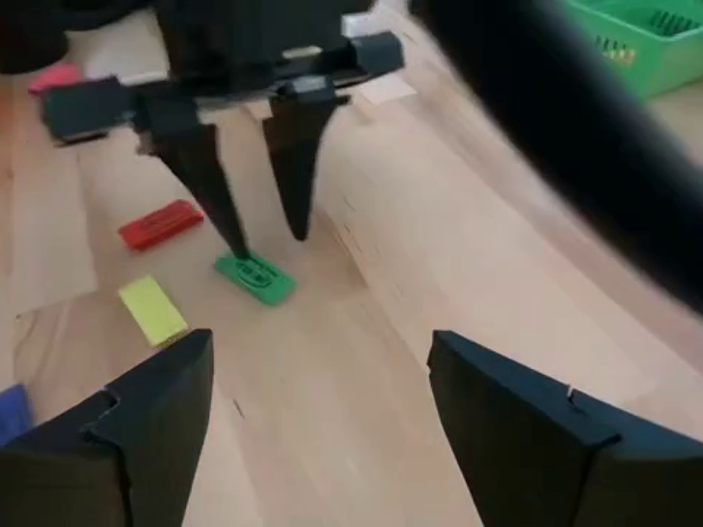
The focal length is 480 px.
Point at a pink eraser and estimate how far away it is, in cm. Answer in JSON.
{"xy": [56, 72], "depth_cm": 44.4}
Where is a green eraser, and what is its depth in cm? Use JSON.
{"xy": [251, 273], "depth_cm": 26.6}
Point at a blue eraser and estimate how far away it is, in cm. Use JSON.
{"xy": [0, 415], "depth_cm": 21.4}
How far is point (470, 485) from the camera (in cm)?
8.9
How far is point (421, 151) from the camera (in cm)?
33.7
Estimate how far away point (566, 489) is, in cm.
6.4
